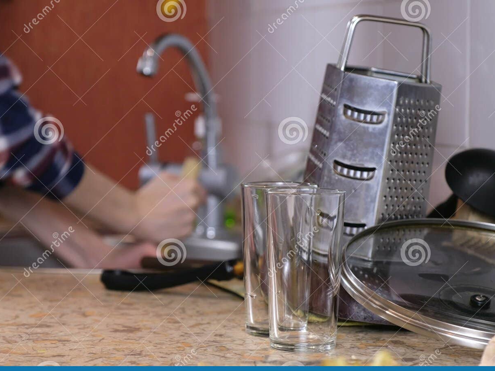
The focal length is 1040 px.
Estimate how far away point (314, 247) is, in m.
0.784
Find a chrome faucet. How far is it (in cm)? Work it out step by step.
Location: (209, 155)
Edge pixels: (169, 33), (221, 258)
Size in the image = sqrt((221 - 169)^2 + (258 - 33)^2) = 231 px
Real size: about 33.3 cm
Depth = focal length * real size / size in the image = 1040 * 33.3 / 231 = 149.9 cm
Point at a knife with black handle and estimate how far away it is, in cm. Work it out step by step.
Location: (167, 276)
Edge pixels: (104, 282), (234, 269)
Size in the image = sqrt((234 - 104)^2 + (282 - 269)^2) = 131 px
Real size: about 12.4 cm
Depth = focal length * real size / size in the image = 1040 * 12.4 / 131 = 98.4 cm
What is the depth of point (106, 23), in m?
1.980
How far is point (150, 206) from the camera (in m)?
1.376
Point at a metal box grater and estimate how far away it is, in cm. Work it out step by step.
Location: (374, 145)
Edge pixels: (361, 319), (385, 17)
Size in the image = sqrt((385 - 361)^2 + (319 - 17)^2) = 303 px
Real size: about 25.7 cm
Depth = focal length * real size / size in the image = 1040 * 25.7 / 303 = 88.2 cm
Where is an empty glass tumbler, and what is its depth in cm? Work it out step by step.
Location: (303, 267)
Edge pixels: (301, 350), (304, 188)
Size in the image = sqrt((304 - 301)^2 + (350 - 188)^2) = 162 px
Real size: about 12.4 cm
Depth = focal length * real size / size in the image = 1040 * 12.4 / 162 = 79.6 cm
